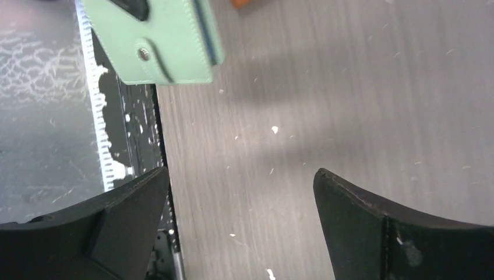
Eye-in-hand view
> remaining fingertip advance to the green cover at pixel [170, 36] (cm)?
8.1
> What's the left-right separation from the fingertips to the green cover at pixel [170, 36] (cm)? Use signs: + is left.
+4.6
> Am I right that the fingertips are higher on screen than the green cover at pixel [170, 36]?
no
